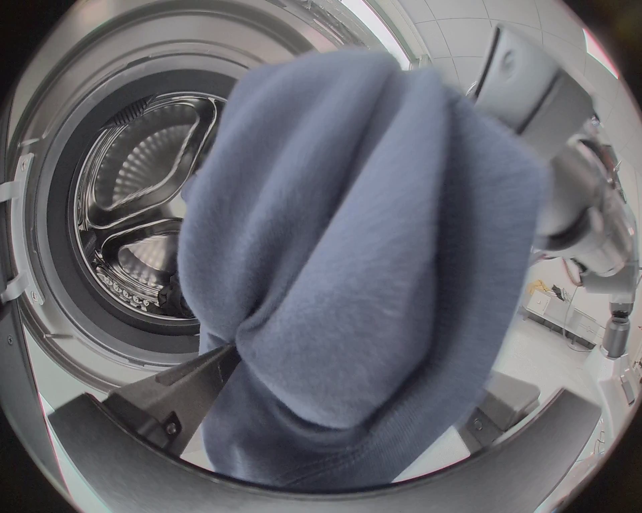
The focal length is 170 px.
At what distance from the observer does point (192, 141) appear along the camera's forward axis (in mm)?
278

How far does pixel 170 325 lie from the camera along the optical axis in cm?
17.7

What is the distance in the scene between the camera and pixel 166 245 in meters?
0.32

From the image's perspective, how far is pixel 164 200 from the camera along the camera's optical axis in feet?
0.91

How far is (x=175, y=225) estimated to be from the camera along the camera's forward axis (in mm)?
313

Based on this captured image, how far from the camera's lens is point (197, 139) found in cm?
28.4

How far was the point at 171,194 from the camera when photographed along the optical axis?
0.28 metres

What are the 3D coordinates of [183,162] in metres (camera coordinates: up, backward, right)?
(0.198, -0.277, -0.288)

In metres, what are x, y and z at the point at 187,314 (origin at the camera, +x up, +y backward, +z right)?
(-0.087, -0.211, -0.198)

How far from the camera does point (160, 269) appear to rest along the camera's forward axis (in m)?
0.34

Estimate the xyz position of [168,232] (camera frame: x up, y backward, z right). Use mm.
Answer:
(54, -313, -343)

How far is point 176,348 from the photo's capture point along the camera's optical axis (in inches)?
6.09
